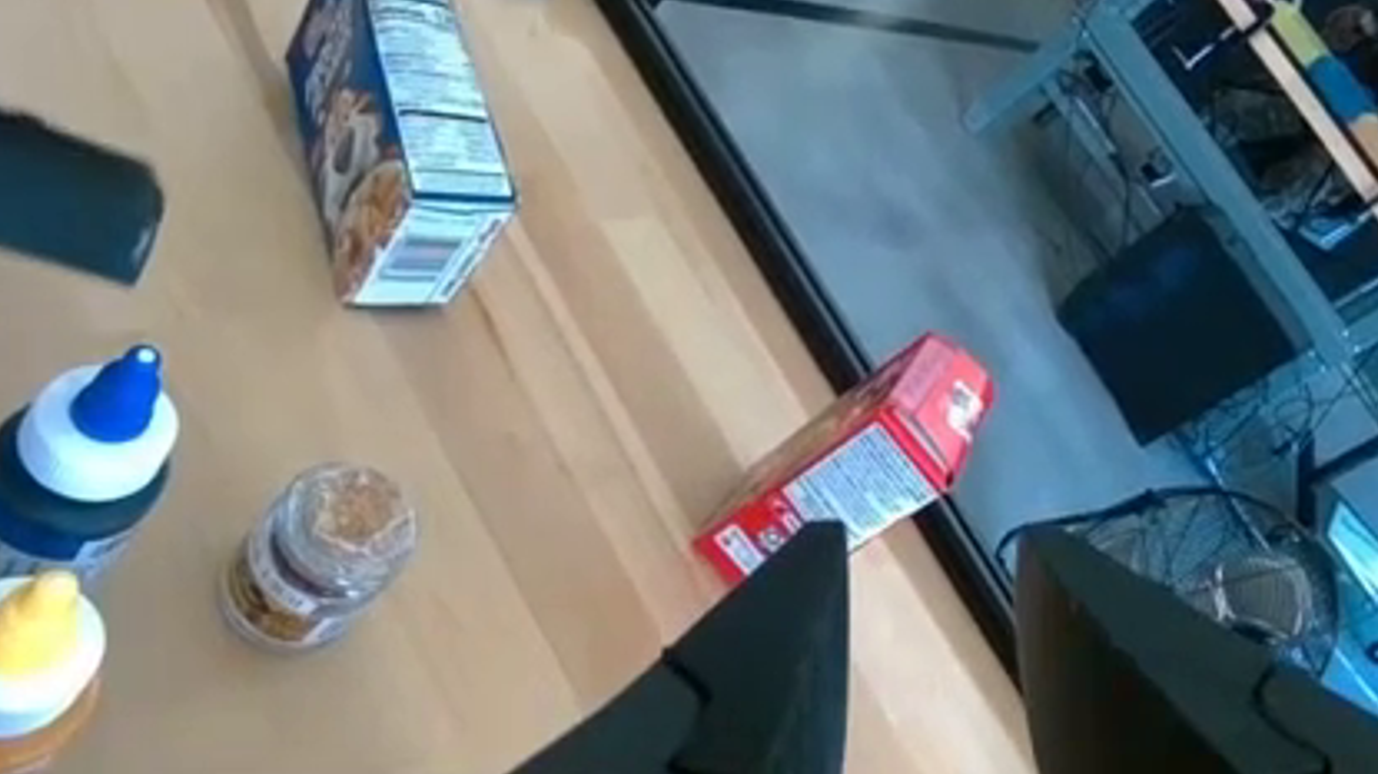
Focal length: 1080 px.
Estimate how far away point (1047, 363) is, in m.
2.796
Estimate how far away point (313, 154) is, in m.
0.417
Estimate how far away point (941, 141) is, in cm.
308.8
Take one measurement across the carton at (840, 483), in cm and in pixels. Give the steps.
Physical span ~ 14.0 cm
Endpoints: (723, 574), (986, 372)
Span in pixels = sqrt((986 - 723)**2 + (574 - 372)**2) = 332 px
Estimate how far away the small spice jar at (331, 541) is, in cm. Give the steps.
Physical span ~ 6.4 cm
Endpoints: (240, 632), (391, 482)
Span in pixels = sqrt((391 - 240)**2 + (632 - 482)**2) = 213 px
Distance = focal length * physical span / span in pixels = 1080 * 6.4 / 213 = 32.5 cm
